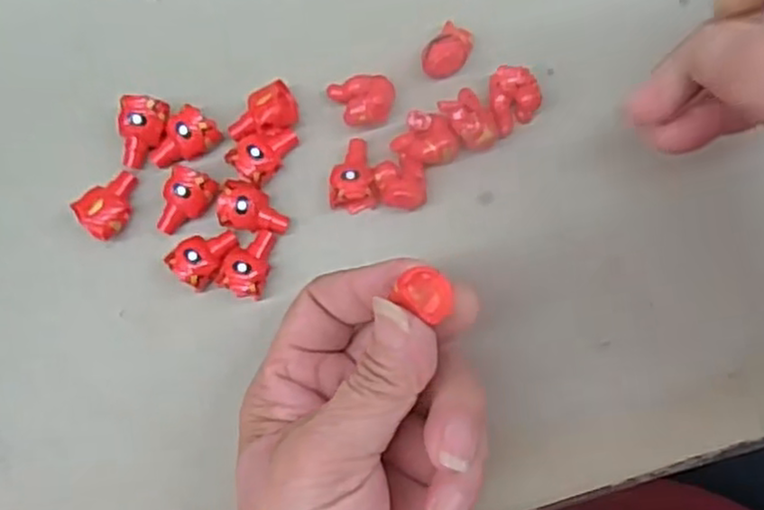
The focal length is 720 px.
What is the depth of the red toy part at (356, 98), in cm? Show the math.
Opposite edges: (325, 93), (395, 93)
Physical size ≈ 2.6 cm
Apparent size = 395 − 325 = 70 px
Distance from the camera = focal length × physical size / apparent size = 720 × 2.6 / 70 = 26.7 cm
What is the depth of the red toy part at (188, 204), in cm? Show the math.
Opposite edges: (199, 170), (166, 235)
Physical size ≈ 2.6 cm
Apparent size = √((199 − 166)² + (235 − 170)²) = 73 px
Distance from the camera = focal length × physical size / apparent size = 720 × 2.6 / 73 = 25.6 cm
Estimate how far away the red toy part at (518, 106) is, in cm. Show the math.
Opposite edges: (505, 66), (505, 137)
Physical size ≈ 2.6 cm
Apparent size = 137 − 66 = 71 px
Distance from the camera = focal length × physical size / apparent size = 720 × 2.6 / 71 = 26.4 cm
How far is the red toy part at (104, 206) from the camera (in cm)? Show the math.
Opposite edges: (73, 214), (138, 177)
Physical size ≈ 2.7 cm
Apparent size = √((138 − 73)² + (214 − 177)²) = 75 px
Distance from the camera = focal length × physical size / apparent size = 720 × 2.7 / 75 = 25.9 cm
